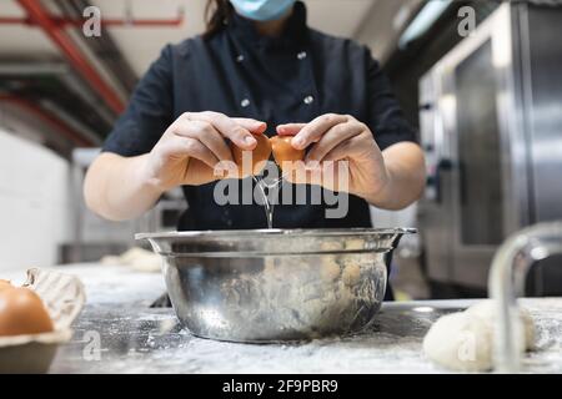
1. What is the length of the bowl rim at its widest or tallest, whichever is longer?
11.7 inches
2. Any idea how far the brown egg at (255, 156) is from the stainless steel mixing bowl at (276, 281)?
6.4 inches
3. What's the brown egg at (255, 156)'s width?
1.8 inches
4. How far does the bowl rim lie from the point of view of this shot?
33.2 inches
